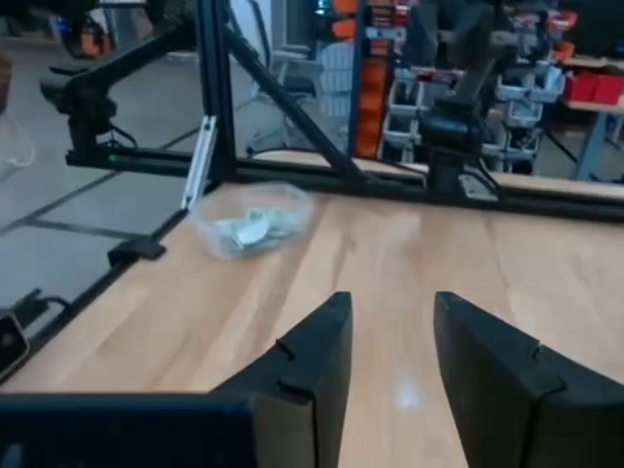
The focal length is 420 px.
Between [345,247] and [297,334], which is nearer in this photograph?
[297,334]

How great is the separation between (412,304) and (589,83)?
6.672 feet

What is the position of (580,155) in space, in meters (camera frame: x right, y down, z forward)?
(1.581, -0.465, 2.322)

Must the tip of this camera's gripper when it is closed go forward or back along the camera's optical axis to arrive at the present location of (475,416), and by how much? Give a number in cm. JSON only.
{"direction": "back", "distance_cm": 3.2}

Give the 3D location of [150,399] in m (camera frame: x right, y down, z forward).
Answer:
(-0.013, 0.014, 0.036)

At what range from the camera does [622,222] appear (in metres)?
0.594

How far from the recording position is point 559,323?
0.404 m

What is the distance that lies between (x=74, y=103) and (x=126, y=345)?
1.601 ft

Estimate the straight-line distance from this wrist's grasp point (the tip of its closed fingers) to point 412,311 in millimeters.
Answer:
330

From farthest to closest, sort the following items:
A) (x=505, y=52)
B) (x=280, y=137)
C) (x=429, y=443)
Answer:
(x=280, y=137) > (x=505, y=52) > (x=429, y=443)

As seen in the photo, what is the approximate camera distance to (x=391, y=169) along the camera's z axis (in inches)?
30.59

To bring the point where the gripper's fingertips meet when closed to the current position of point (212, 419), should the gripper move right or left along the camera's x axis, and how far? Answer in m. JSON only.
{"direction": "left", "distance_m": 0.029}

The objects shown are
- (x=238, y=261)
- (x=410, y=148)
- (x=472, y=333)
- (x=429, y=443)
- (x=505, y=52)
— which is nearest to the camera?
(x=472, y=333)

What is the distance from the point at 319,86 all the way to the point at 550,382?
2.921 metres

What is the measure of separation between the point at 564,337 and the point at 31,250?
2.280 meters

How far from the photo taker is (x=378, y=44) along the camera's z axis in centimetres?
235.3

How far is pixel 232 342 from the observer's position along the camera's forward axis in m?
0.384

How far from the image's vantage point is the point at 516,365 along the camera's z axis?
6.3cm

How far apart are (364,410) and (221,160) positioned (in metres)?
0.488

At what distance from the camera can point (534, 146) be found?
207.5 centimetres

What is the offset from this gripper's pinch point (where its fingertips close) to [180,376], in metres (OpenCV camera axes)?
(-0.127, 0.096, 0.242)

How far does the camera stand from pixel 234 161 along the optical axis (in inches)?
27.53

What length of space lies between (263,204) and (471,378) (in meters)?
0.543

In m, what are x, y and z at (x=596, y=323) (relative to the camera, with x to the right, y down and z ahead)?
(0.292, 0.092, 0.403)

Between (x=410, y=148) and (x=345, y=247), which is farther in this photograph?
(x=410, y=148)

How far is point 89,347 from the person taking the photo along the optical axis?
378 mm

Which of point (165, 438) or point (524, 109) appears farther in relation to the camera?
point (524, 109)
